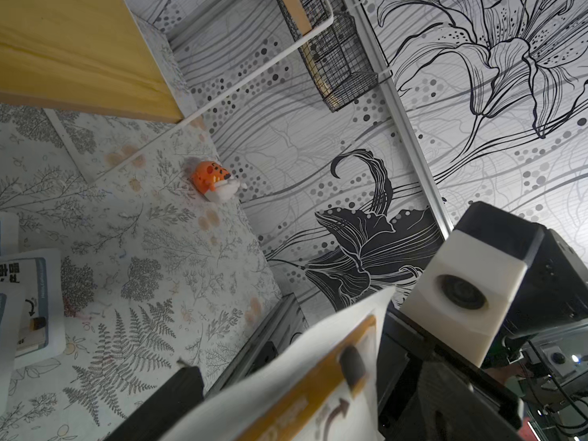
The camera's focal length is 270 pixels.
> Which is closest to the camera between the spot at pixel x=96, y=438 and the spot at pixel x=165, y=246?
the spot at pixel x=96, y=438
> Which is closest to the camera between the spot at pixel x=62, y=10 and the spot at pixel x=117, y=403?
the spot at pixel x=62, y=10
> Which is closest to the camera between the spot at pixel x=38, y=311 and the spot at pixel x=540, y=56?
the spot at pixel x=38, y=311
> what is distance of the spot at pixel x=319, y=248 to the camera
76.2 centimeters
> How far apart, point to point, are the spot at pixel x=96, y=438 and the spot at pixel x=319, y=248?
57.1 centimeters
